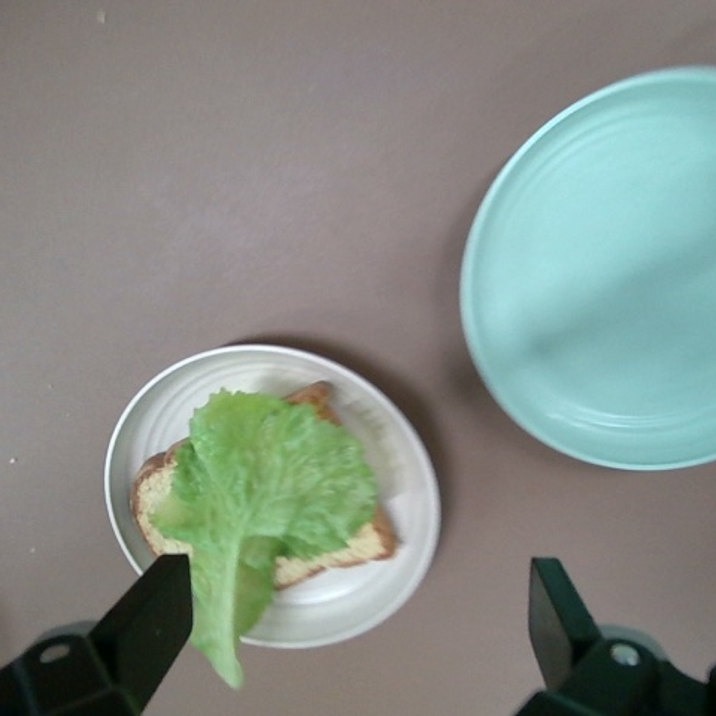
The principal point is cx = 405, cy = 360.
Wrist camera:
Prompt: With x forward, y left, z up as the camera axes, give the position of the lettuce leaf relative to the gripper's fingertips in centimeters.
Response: (14.7, 6.0, -0.5)

